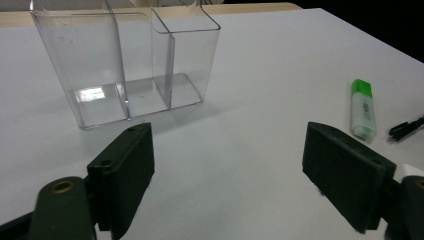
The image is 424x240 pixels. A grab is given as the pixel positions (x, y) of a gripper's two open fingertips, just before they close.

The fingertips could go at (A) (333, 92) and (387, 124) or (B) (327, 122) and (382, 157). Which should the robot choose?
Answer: A

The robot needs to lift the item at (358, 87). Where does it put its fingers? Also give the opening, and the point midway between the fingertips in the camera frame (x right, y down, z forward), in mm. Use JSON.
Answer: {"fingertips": [[342, 101], [377, 115]], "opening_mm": 46, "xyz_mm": [197, -16, 287]}

